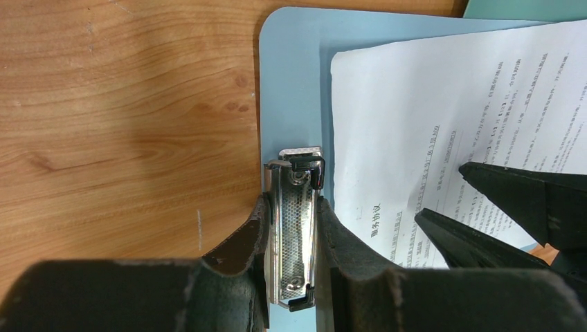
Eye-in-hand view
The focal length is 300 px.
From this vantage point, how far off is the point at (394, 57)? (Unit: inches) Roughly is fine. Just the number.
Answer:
6
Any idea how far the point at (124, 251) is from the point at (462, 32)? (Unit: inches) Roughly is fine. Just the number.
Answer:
8
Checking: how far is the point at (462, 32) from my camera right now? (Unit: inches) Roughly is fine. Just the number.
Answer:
6
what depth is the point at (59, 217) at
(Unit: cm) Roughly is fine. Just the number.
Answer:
12
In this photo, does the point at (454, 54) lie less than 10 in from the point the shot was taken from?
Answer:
Yes.
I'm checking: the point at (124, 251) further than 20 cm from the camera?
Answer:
No.
